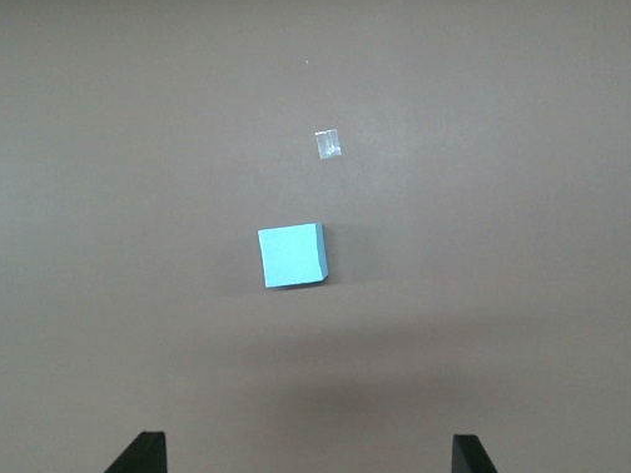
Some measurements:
Compute the depth of the blue block at (x=292, y=258) in camera coordinates. (in cm) Tell me briefly.
Answer: Close to 50.4 cm.
How far away from the viewer does the spot at (x=420, y=258) sit? (in cm) Tell me briefly.
Answer: I'd say 53.8 cm.
What distance separates the spot at (x=327, y=217) from the blue block at (x=292, y=258)? (in cm) Tell me briefly.
Answer: About 7.3 cm, straight-line.
Report the depth value at the spot at (x=291, y=273). (in cm) Tell me briefly.
Answer: Looks like 50.4 cm.
Tell me how far into the scene the spot at (x=327, y=217) sits, measured from the camera. (in cm) Tell me briefly.
Answer: 54.9 cm or so.
Distance of the spot at (x=122, y=295) from the lens? (in cm) Tell me briefly.
Answer: I'd estimate 57.8 cm.
What distance is there between the spot at (x=420, y=258) and the spot at (x=604, y=223)? (in cm) Tell me briefly.
Answer: roughly 20.5 cm
